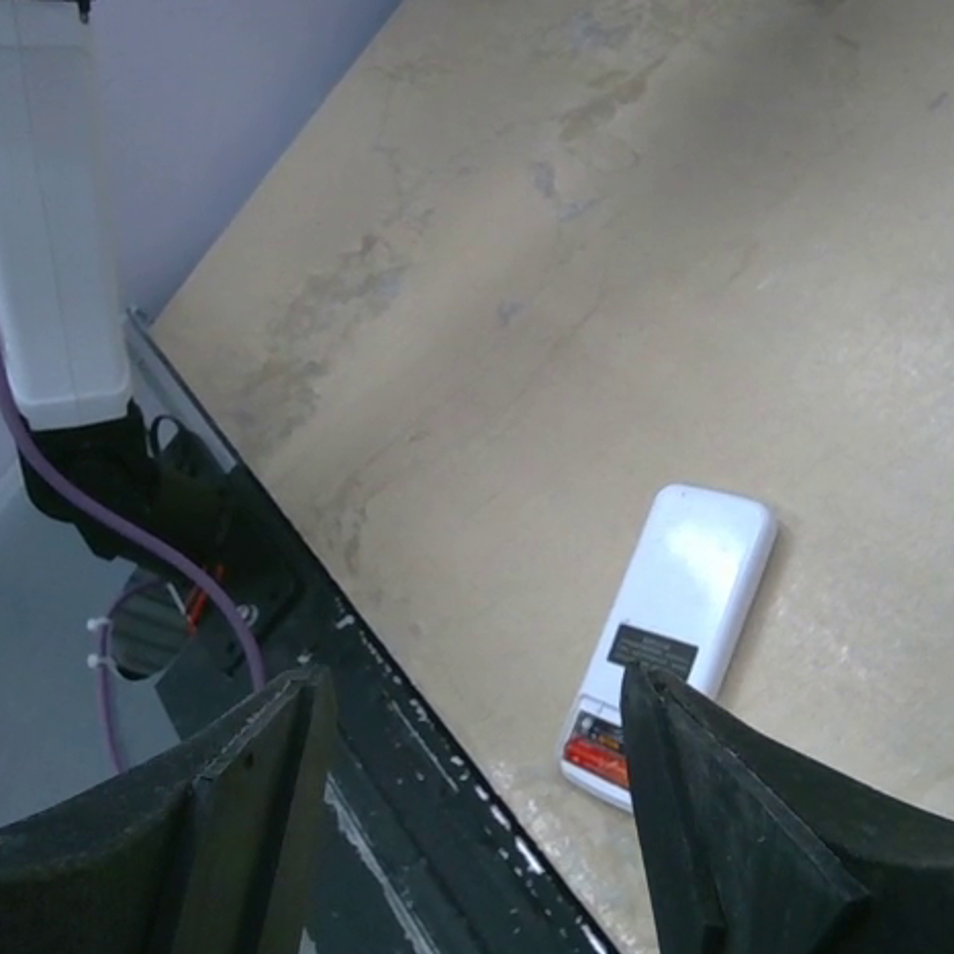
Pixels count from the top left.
[request] teleop check: sideways distance from claw to the white remote control at pixel (691, 581)? A rough figure will do.
[reply] right 8 cm
[request] How far is it, along the gripper's heading, from the fingertips to the white remote control at pixel (691, 581)? A rough figure will do.
[reply] approximately 14 cm
